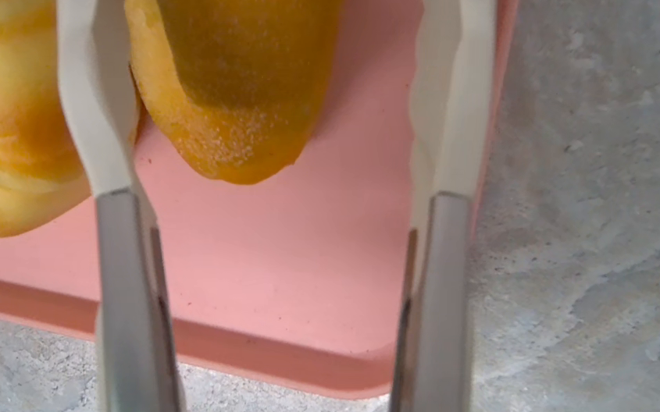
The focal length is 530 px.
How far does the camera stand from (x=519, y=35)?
0.519 ft

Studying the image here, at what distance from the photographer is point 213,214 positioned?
0.175 metres

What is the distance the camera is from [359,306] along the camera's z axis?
17.2 cm

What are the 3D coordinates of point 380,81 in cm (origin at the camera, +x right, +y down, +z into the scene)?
(1.4, -3.4, 16.2)

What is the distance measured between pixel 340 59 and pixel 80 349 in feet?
0.455

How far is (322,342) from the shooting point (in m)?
0.176

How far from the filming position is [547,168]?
161 mm

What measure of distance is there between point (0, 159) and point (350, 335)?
0.113m

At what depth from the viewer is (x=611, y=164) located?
159 mm

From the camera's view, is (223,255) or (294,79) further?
(223,255)

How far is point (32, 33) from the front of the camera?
12.3 centimetres

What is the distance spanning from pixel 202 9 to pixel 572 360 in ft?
0.469

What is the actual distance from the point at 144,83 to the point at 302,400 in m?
0.112

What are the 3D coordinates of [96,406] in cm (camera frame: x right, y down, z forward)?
(-9.2, 7.4, 19.5)

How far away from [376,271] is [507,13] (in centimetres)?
7.8

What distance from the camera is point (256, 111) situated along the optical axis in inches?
5.14

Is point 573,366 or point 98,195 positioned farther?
point 573,366

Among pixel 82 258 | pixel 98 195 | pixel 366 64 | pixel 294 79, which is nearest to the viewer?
pixel 98 195

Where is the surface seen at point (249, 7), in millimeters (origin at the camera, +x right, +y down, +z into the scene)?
(-19, -41, 121)

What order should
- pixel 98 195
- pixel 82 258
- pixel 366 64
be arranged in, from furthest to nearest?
pixel 82 258, pixel 366 64, pixel 98 195

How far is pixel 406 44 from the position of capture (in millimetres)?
160

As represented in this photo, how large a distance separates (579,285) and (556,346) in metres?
0.019

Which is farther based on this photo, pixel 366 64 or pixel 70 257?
pixel 70 257
